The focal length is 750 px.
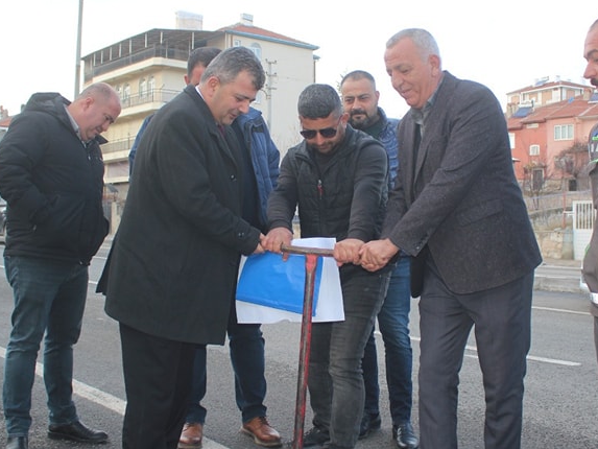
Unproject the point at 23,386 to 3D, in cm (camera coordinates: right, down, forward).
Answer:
(-158, 93, 435)

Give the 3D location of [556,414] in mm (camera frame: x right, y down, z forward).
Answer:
(1797, 1320, 5254)

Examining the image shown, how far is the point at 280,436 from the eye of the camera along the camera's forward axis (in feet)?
15.1

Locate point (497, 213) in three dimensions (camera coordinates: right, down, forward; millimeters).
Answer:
(960, -53, 3638)

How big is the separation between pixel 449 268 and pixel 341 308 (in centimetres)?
58

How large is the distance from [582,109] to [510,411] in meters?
72.0

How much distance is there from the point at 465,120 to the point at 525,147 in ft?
242

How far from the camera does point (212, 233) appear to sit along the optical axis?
358 centimetres

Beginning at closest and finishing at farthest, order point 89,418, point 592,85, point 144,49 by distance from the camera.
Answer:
point 592,85, point 89,418, point 144,49

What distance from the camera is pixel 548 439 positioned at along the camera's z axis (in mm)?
4697

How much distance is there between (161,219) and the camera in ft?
11.8

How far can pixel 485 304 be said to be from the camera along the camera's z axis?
11.8ft

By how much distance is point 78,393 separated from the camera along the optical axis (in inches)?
222

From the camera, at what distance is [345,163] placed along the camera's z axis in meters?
4.22

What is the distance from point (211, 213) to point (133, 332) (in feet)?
2.26

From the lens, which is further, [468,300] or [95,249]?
[95,249]

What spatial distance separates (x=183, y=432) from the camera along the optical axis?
4.56 meters

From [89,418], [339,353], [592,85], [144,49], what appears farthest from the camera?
[144,49]

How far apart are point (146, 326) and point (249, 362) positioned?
4.26 ft

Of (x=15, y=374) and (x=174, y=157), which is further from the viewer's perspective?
(x=15, y=374)

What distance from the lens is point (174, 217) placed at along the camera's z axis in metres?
3.61

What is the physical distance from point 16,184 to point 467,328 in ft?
8.53

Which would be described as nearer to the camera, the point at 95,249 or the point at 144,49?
the point at 95,249
